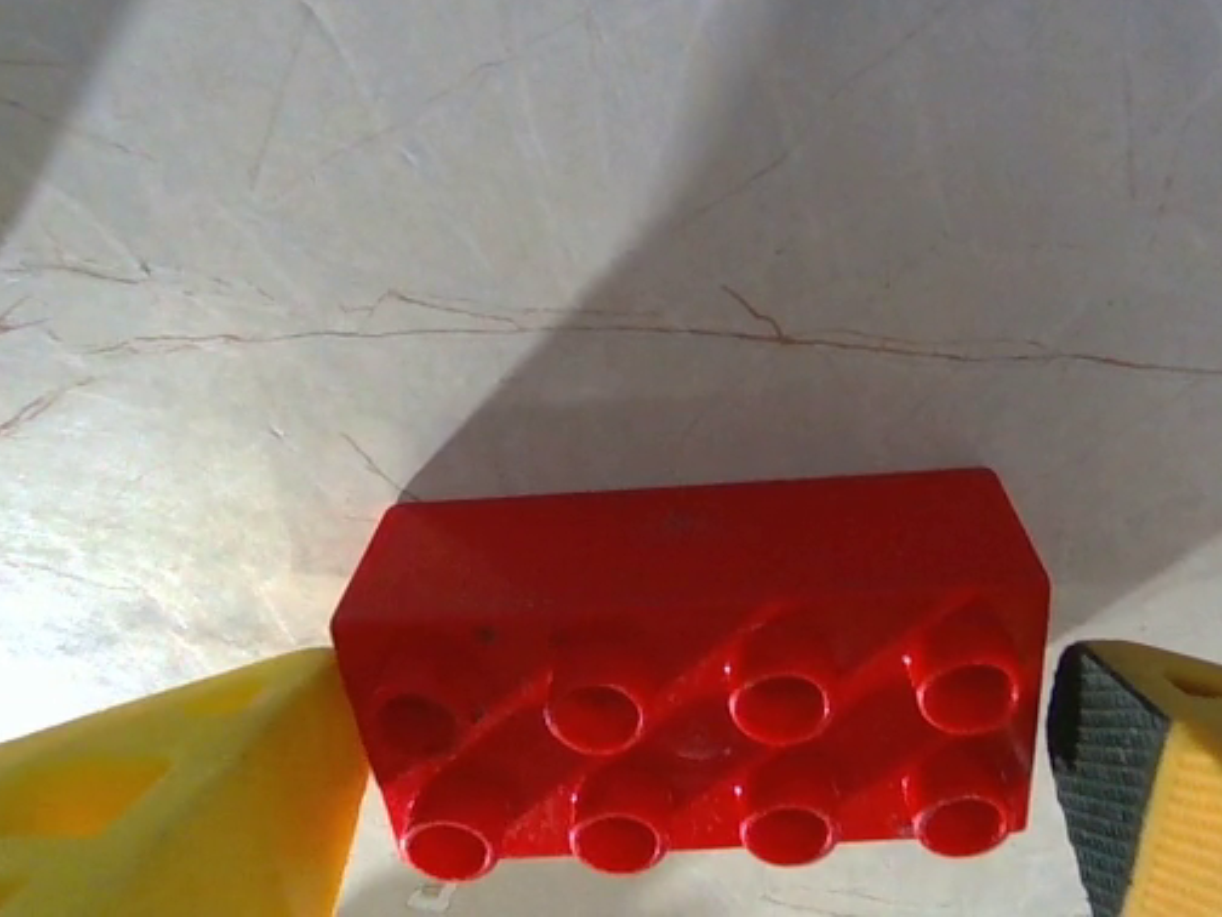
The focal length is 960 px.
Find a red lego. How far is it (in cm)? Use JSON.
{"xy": [786, 668], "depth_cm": 8.1}
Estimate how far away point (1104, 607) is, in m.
0.106
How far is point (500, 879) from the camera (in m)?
0.125
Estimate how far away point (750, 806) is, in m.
0.088
